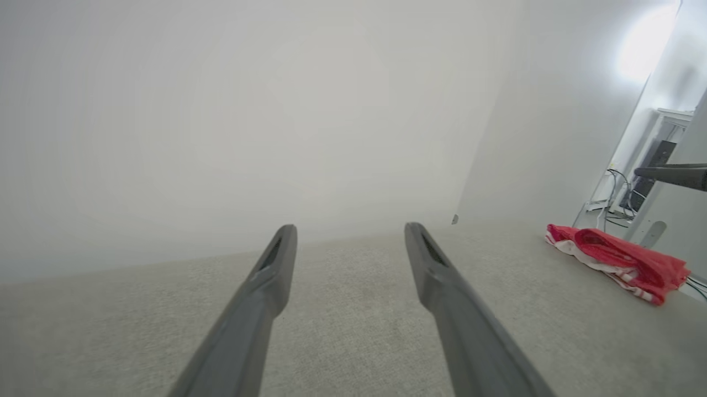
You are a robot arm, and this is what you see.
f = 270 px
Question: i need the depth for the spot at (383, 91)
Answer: approximately 49.3 centimeters

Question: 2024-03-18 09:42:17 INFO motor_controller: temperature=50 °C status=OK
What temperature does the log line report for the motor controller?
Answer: 50 °C

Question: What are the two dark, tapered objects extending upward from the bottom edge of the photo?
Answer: The fingers of a gripper.

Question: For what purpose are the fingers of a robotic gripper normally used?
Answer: Grasping and holding objects.

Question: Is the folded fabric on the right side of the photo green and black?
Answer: No, it is red and white.

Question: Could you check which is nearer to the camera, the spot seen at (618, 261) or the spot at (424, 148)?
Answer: the spot seen at (618, 261)

